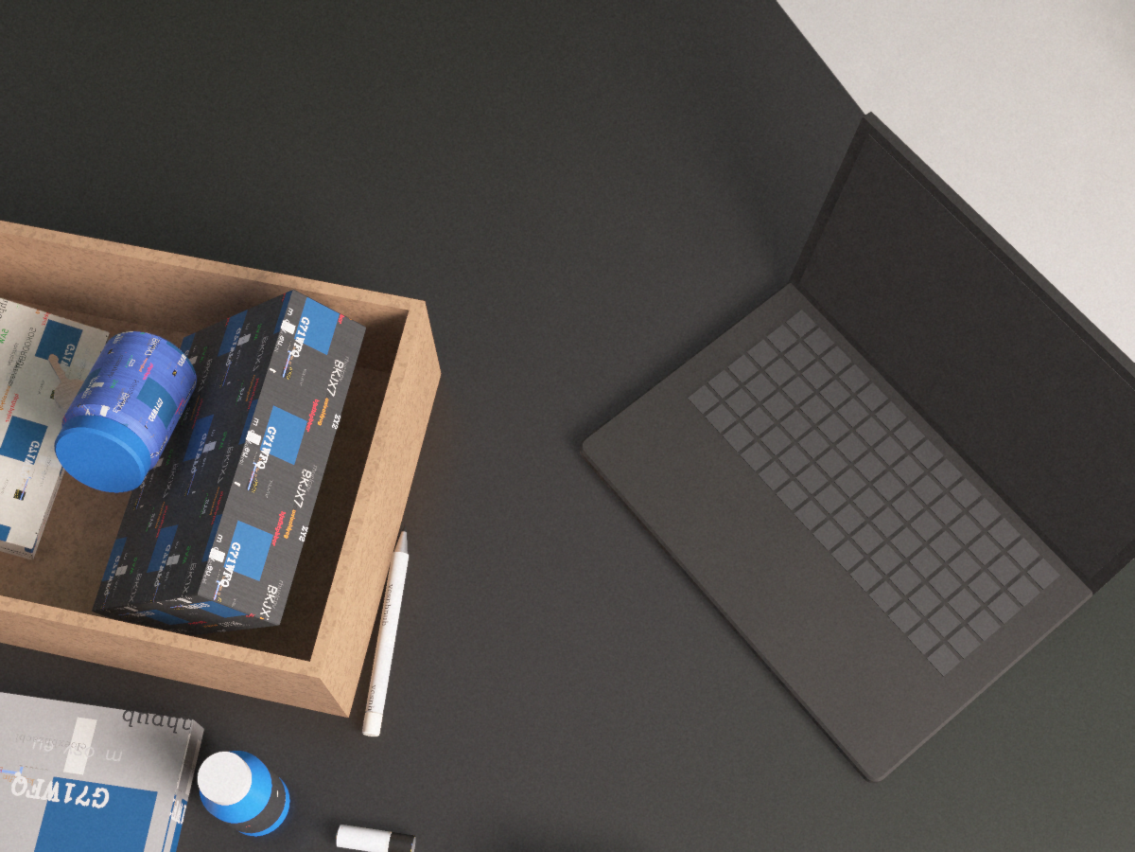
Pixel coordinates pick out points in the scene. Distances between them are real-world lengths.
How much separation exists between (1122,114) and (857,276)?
127.0cm

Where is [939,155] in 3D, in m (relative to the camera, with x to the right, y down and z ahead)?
(0.513, -0.372, 2.168)

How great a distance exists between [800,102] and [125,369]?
0.566m

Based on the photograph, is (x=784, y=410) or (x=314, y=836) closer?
(x=314, y=836)

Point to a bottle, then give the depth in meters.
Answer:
(243, 792), 0.951 meters

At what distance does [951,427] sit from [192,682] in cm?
55.4

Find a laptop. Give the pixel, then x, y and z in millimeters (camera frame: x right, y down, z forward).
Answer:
(889,460), at (228, 24, 1116)

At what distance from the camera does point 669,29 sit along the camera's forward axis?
1.270 m

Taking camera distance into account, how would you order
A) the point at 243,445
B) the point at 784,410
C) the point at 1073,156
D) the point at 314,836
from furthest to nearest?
the point at 1073,156
the point at 784,410
the point at 314,836
the point at 243,445

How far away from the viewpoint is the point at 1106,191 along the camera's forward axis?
214.3cm

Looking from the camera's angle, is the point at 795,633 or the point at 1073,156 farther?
the point at 1073,156

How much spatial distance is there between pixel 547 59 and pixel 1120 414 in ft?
1.788

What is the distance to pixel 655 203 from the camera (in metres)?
1.211

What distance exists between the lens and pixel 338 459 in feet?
3.719

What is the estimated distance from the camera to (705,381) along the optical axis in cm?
114.2

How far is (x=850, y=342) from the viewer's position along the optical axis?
3.772 ft

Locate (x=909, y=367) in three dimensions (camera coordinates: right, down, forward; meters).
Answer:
(0.241, -0.041, 1.109)

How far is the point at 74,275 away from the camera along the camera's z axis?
3.660ft

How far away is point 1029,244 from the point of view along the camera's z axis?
2.115m
